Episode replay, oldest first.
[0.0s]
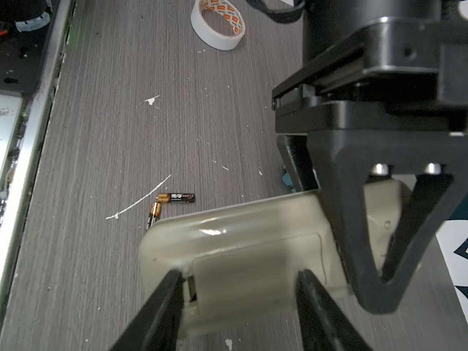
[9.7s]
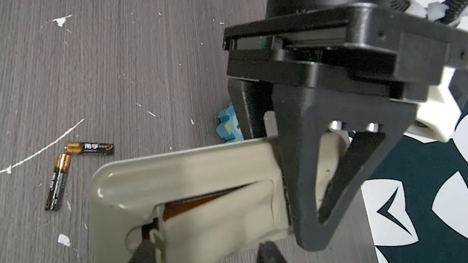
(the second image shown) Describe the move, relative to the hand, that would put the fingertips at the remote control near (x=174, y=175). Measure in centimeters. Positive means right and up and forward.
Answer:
[-1.3, +0.7, +2.9]
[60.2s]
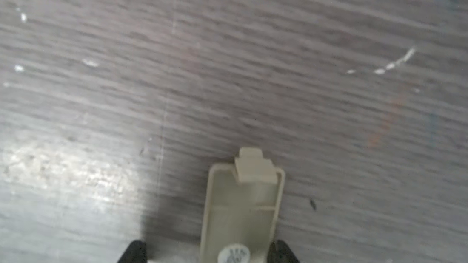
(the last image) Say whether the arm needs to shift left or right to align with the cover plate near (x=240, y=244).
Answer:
right
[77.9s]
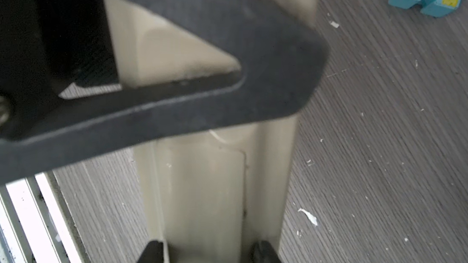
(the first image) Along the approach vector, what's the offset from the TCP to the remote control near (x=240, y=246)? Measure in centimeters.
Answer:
0.9
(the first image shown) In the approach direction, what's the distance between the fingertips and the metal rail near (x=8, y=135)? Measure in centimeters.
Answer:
15.0
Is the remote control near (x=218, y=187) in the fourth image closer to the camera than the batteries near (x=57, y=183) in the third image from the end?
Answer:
yes
